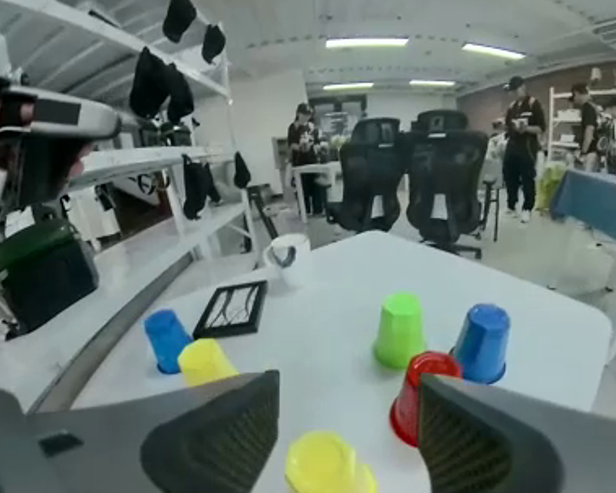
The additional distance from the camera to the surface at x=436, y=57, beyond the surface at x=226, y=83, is 2.4 m.
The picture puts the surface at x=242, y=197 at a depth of 2.0 m.
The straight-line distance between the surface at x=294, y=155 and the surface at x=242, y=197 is 1.5 m.
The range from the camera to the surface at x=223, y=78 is 1.6 m.
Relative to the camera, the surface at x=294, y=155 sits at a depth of 3.2 m.
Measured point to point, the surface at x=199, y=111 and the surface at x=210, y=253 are 3.9 m apart.
